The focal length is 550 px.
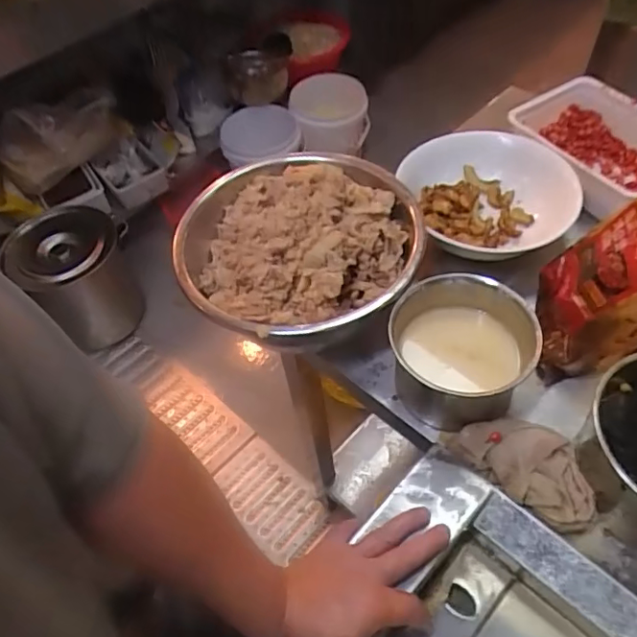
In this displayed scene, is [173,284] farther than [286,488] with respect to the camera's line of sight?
Yes

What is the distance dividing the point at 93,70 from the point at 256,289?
111.5 centimetres

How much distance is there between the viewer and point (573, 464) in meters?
0.49

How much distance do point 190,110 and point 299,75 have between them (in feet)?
1.11

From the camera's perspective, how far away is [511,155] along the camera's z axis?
0.71m

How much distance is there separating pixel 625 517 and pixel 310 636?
10.95 inches

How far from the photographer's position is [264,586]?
1.308ft

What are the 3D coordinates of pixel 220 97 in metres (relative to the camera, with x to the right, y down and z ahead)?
(-0.284, -0.639, 1.593)

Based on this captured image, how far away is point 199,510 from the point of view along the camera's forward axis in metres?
0.37

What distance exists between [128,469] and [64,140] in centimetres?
120.5

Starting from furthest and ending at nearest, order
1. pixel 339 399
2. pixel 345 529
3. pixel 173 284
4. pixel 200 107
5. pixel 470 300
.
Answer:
1. pixel 173 284
2. pixel 200 107
3. pixel 339 399
4. pixel 470 300
5. pixel 345 529

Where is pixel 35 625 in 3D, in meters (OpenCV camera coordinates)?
(-0.142, 0.154, 0.277)

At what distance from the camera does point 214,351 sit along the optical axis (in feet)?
6.54

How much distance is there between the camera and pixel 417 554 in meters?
0.47

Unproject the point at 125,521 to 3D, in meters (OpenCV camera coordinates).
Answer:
(-0.118, 0.124, 0.337)

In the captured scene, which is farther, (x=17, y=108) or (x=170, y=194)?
(x=170, y=194)

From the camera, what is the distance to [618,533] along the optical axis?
0.48m

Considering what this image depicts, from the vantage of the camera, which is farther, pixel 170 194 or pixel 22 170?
pixel 170 194

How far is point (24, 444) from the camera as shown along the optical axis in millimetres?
269

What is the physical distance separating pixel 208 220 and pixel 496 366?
0.37 metres

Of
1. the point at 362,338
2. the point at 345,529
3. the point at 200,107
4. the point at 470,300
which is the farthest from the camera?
the point at 200,107

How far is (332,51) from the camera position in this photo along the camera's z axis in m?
1.58

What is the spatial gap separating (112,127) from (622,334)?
142.6cm
